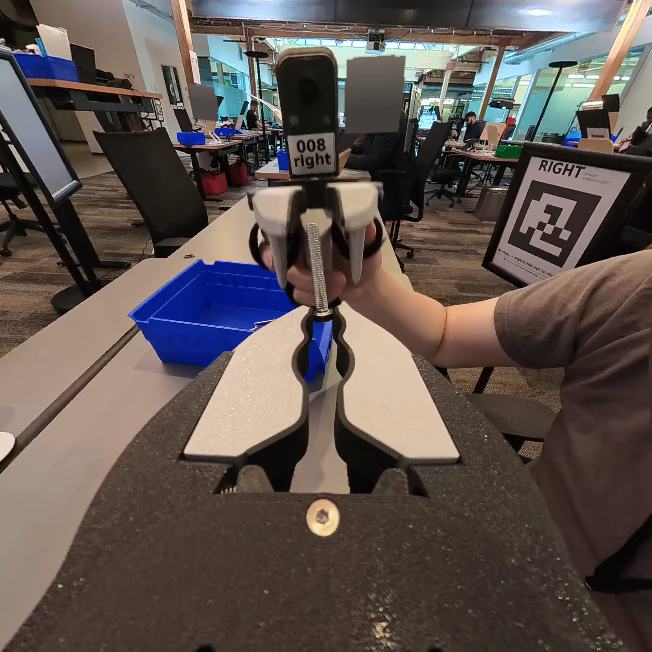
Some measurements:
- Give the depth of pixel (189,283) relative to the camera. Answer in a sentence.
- Pixel (189,283) lies at roughly 530 mm from the camera.
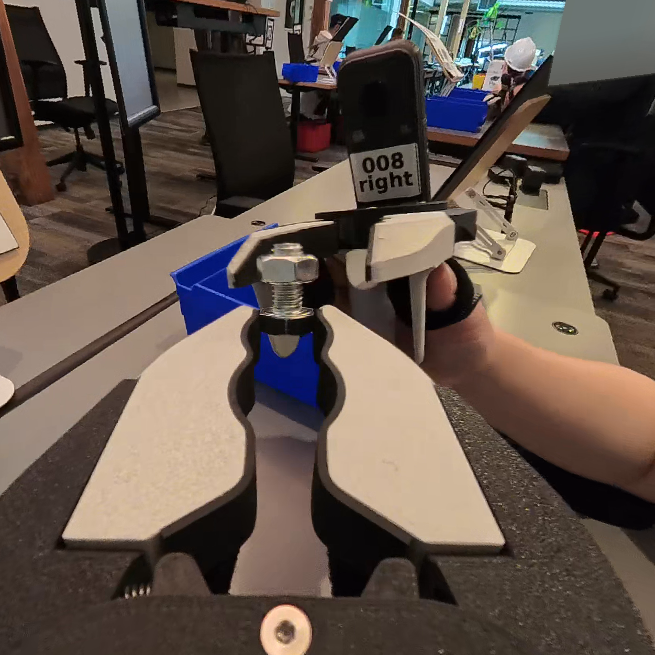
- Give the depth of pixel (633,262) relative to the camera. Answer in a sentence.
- Pixel (633,262) lies at roughly 2995 mm from the camera.
